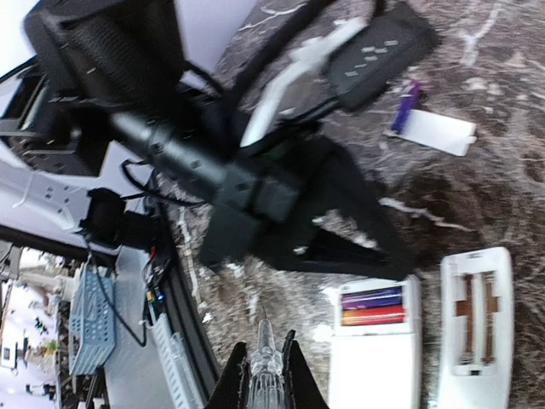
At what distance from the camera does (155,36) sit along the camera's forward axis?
9.9cm

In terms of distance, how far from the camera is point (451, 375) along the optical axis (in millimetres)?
104

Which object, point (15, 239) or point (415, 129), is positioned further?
point (15, 239)

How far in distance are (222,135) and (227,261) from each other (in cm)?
6.0

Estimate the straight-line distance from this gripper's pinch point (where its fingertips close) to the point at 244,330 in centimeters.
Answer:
17.6

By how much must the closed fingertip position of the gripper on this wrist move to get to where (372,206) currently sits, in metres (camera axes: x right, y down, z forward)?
(0.052, -0.051, 0.041)

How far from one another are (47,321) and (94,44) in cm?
365.2

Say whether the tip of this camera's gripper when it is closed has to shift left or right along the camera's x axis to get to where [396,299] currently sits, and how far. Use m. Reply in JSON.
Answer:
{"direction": "right", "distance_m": 0.074}

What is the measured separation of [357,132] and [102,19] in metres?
0.194

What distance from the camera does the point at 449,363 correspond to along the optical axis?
0.107 meters

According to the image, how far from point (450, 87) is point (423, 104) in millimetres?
24

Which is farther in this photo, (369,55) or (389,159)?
(389,159)

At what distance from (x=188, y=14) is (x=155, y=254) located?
0.458 m

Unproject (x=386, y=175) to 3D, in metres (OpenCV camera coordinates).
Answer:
(0.085, -0.021, 0.191)

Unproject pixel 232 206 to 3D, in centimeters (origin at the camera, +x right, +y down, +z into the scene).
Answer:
(-1.2, 0.1, 11.3)

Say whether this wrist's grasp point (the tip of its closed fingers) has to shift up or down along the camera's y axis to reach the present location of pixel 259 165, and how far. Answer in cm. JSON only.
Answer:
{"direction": "up", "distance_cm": 6.6}

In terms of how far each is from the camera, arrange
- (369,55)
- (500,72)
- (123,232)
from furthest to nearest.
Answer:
(123,232)
(500,72)
(369,55)

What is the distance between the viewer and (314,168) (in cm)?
11.8

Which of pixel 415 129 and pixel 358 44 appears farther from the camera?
pixel 415 129

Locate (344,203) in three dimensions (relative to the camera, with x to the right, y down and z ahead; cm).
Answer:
(3.6, -0.1, 12.7)

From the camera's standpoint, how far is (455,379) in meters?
0.102

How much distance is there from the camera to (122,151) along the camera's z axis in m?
0.592

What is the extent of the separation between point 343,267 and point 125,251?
633 mm

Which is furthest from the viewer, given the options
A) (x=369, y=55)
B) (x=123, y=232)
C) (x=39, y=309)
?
(x=39, y=309)

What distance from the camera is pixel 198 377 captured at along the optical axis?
0.290m

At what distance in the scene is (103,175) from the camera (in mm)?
601

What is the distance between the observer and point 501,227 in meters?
0.122
